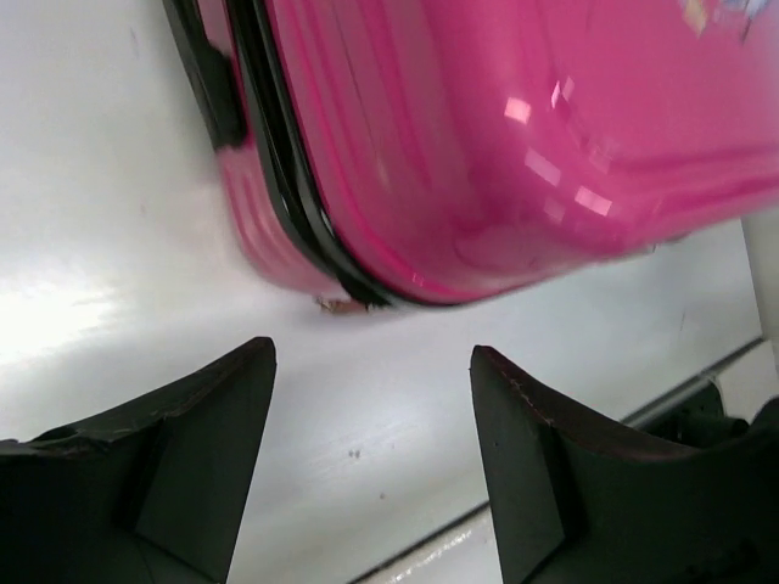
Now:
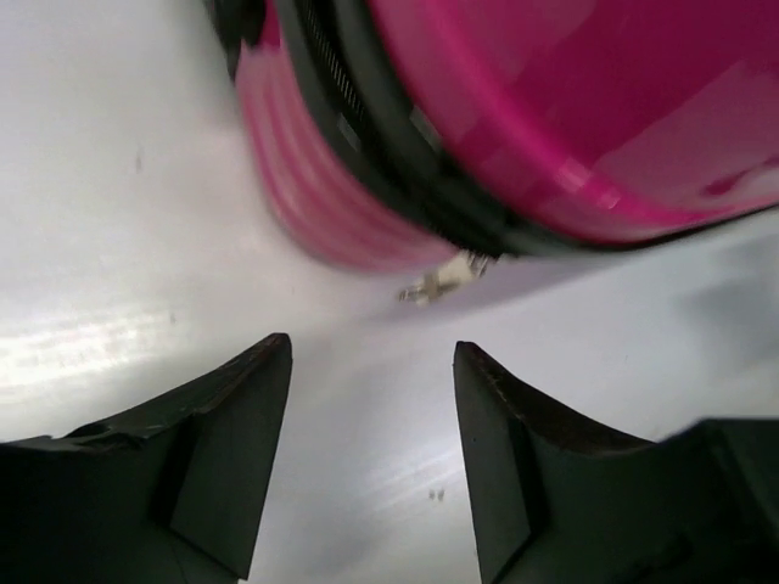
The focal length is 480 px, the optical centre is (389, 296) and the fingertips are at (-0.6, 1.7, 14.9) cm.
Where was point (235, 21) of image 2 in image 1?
[226, 138]
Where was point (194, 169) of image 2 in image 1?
[184, 215]
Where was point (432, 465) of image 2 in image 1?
[353, 432]
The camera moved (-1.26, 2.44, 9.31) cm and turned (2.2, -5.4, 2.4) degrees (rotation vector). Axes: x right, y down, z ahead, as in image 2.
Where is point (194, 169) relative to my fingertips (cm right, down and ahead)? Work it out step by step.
Same point in image 1: (184, 215)
Lens distortion: small
Corrected for the turn = (184, 215) rotated by (-2.2, 5.4, -2.4) degrees = (234, 244)
Disparity in y = 244 - 169 = 75 px
Pixels from centre = 244 - 296 = -52 px
Depth = (focal length × move down - pixels from centre × move ahead) / disparity = (480 × 2.44 - (-52) × 9.31) / 75 = (1171.2 - (-484.12)) / 75 = 1655.32 / 75 = 22.1 cm
Right of the camera = (x - centre x) × depth / focal length = (194 - 389) × 22.1 / 480 = -9.0 cm
Down from the camera = (y - centre y) × depth / focal length = (169 - 296) × 22.1 / 480 = -5.8 cm
From the fingertips = (right, down, depth) - fingertips = (-9.0, -5.8, 22.1) - (-0.6, 1.7, 14.9) = (-8.4, -7.5, 7.2) cm
Between the fingers? no
